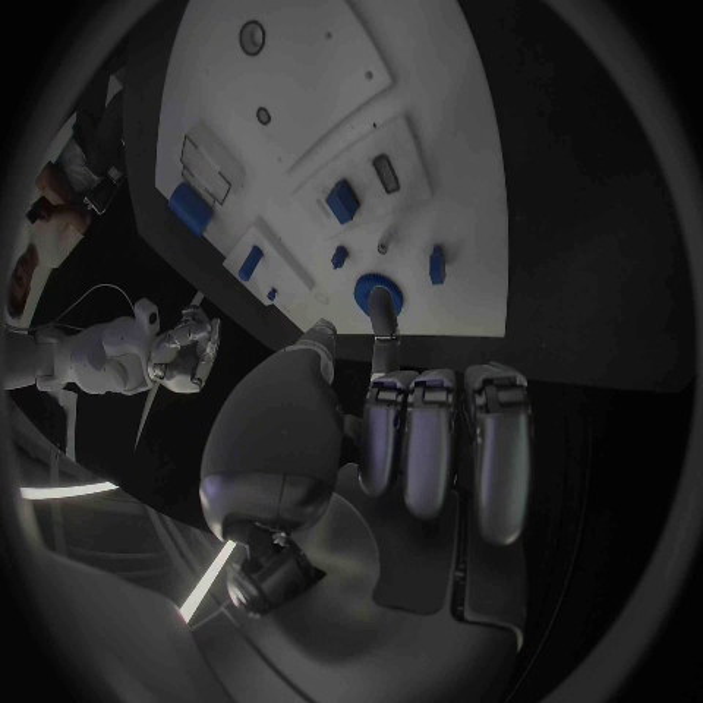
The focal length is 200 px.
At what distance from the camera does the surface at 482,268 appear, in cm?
14.9 cm.
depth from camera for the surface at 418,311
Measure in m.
0.236 m.
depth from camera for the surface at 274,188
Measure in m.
0.159 m.
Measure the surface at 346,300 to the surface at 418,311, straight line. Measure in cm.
10.2 cm.
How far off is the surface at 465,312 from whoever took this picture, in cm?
20.2 cm.
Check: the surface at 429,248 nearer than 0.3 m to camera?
Yep.
